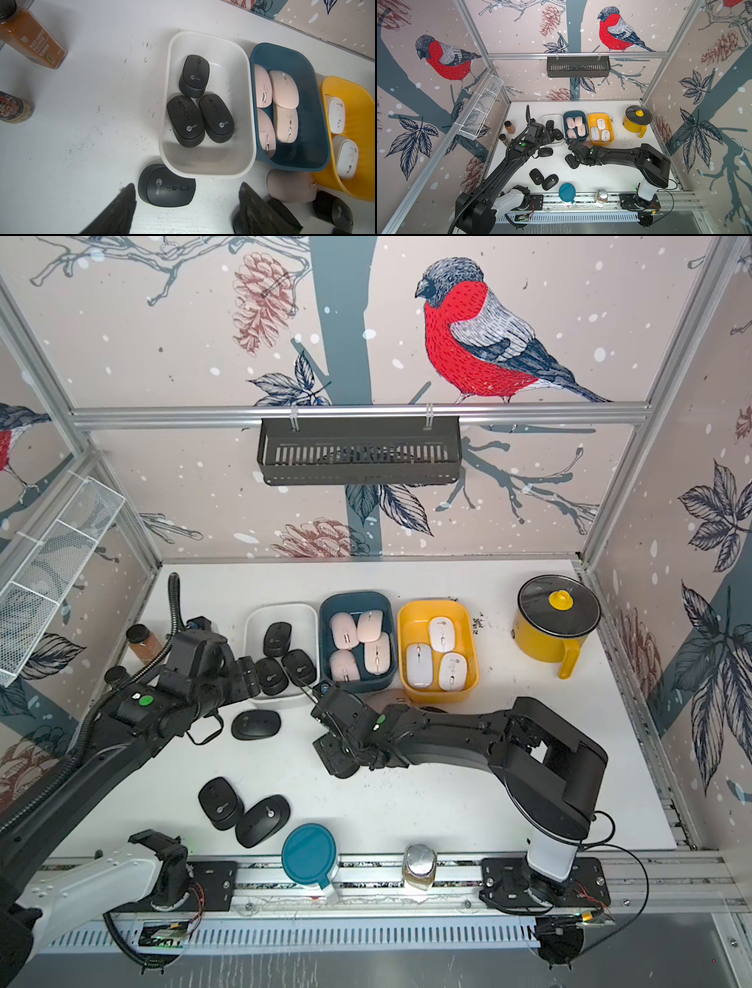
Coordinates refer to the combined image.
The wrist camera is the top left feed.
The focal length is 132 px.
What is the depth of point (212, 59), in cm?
30.9
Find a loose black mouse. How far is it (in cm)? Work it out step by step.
Pixel: (166, 187)
Opposite edges: (140, 177), (191, 200)
Size in pixels = sqrt((191 - 140)**2 + (200 - 177)**2) = 56 px
True size ~ 9.5 cm
Depth = focal length * true size / size in pixels = 132 * 9.5 / 56 = 22.4 cm
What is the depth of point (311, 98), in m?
0.30
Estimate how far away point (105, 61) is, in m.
0.27
